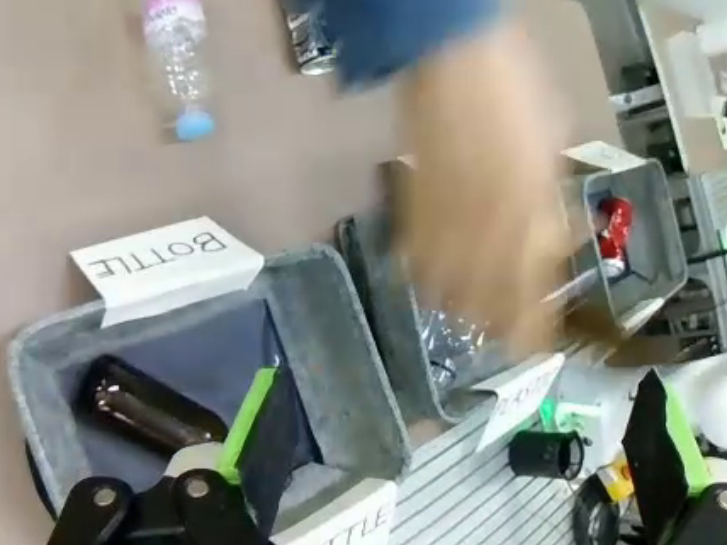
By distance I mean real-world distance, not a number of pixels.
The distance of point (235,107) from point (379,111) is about 19 cm.
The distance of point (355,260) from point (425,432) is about 21 cm.
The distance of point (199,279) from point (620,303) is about 71 cm.
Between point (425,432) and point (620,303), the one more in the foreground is point (425,432).
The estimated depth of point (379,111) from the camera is 70 cm.
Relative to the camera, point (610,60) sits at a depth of 290 cm.
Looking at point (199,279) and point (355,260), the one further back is point (355,260).
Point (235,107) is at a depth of 58 cm.
